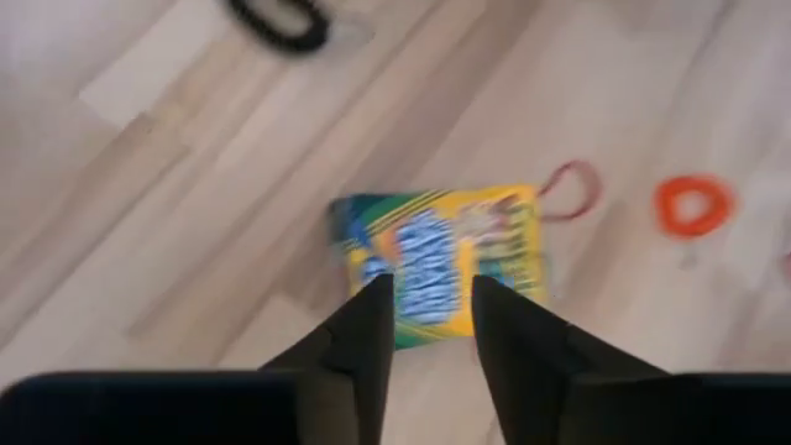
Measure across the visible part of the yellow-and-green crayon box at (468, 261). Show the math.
True size: about 9.5 cm
Edge pixels: (348, 274), (540, 254)
Size in the image = sqrt((540 - 348)^2 + (274 - 254)^2) = 193 px
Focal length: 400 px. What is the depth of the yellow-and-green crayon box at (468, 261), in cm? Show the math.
Distance = focal length * true size / size in the image = 400 * 9.5 / 193 = 19.7 cm
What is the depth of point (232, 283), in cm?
18.3
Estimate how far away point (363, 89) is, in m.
0.210
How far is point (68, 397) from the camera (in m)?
0.035
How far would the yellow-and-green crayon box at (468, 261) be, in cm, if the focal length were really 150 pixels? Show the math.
Distance = focal length * true size / size in the image = 150 * 9.5 / 193 = 7.4 cm
